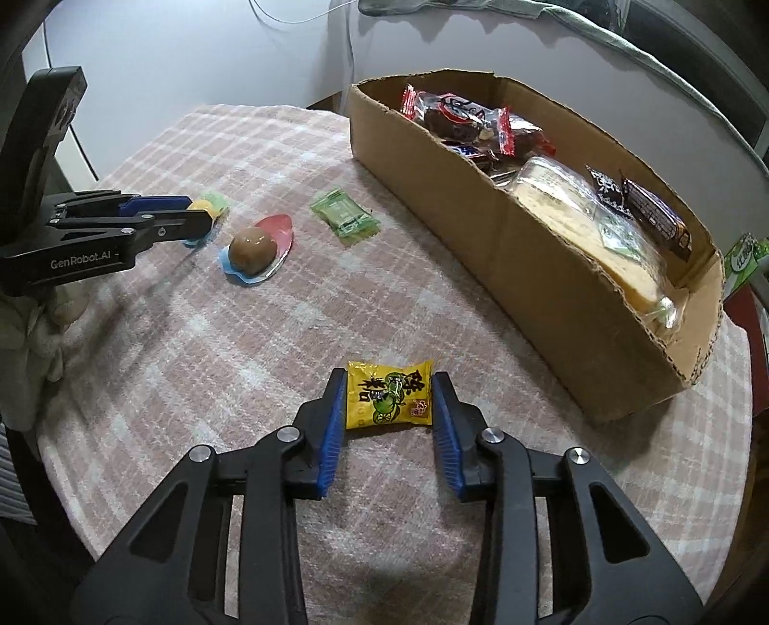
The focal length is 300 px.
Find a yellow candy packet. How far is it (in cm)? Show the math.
Pixel: (390, 397)
Edge pixels: (388, 365), (389, 424)
Apparent size = sqrt((389 - 388)**2 + (424 - 365)**2) = 59 px
Actual size ~ 2.4 cm
Distance from the camera = focal length * actual size / apparent size = 300 * 2.4 / 59 = 12.2 cm
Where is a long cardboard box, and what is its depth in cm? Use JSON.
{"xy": [524, 226], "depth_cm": 10.0}
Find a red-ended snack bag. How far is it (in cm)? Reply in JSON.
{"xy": [462, 120], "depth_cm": 16.8}
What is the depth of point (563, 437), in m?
0.112
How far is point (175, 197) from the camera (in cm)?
16.4
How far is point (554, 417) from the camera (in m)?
0.117
